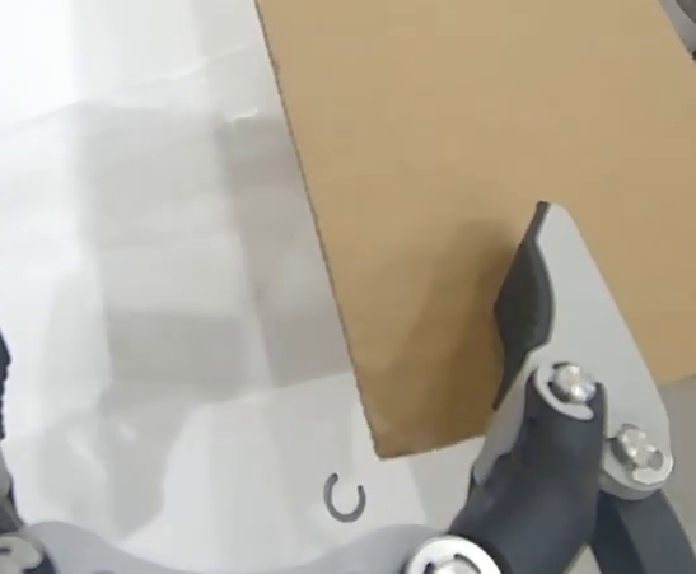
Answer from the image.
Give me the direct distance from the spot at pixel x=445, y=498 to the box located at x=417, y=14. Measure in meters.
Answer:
0.207
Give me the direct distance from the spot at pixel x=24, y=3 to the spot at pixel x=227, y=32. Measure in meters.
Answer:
0.104
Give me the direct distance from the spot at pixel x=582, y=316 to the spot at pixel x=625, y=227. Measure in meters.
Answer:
0.055
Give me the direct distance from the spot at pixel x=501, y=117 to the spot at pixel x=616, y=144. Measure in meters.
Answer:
0.029
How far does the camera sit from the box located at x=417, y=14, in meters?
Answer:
0.147
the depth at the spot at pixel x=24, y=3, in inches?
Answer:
9.8
